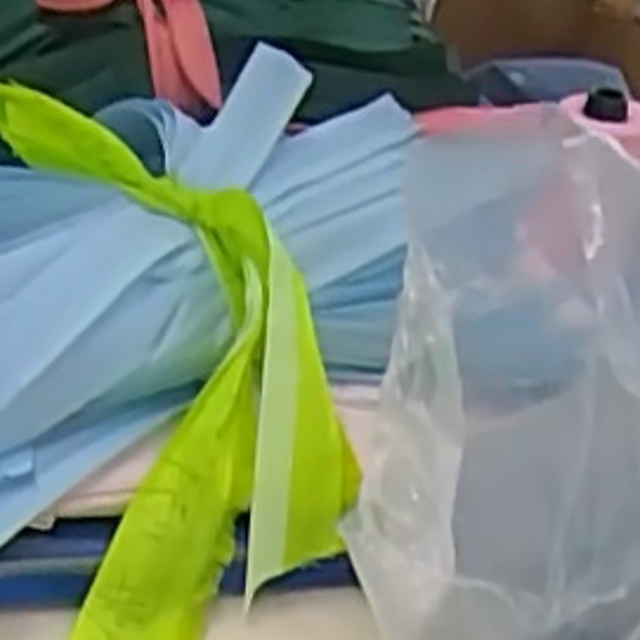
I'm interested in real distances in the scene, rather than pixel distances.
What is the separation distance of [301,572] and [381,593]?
0.237 m

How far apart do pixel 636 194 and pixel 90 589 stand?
0.299m

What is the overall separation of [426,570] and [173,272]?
0.242 metres

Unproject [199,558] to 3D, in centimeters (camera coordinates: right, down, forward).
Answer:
(-5.1, 10.2, 55.7)

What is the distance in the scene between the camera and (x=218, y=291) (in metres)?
0.593

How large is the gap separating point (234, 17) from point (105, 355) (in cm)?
21.6

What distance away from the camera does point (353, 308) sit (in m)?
0.613

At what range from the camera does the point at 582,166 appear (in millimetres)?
357

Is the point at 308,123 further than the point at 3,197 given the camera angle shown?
Yes

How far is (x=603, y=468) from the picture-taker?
0.567 m

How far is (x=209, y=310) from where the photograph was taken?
23.28 inches

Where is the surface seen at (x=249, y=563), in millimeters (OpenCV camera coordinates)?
(-31, 106, 571)

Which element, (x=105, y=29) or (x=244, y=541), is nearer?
(x=244, y=541)

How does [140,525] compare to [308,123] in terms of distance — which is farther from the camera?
[308,123]

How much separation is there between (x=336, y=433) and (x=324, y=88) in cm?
19.3

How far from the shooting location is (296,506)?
570mm

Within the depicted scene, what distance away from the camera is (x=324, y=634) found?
0.580m

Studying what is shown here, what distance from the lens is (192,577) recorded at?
55.5 cm

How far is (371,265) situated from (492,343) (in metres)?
0.069

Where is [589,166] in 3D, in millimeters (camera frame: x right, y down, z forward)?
(69, -39, 356)

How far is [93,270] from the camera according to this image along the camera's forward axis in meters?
0.563
